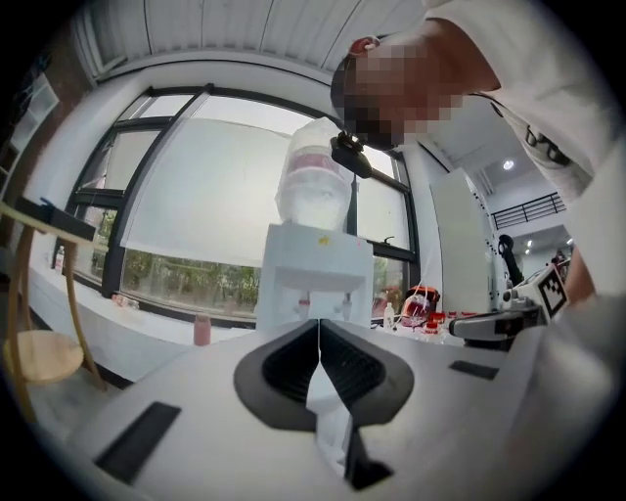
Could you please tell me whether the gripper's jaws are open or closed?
Closed at the tips

what depth is the surface at (204, 242) at
Roughly is fine.
81 cm.

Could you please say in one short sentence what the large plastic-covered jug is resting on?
The jug is on top of a white water dispenser.

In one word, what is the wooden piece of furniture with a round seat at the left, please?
Chair

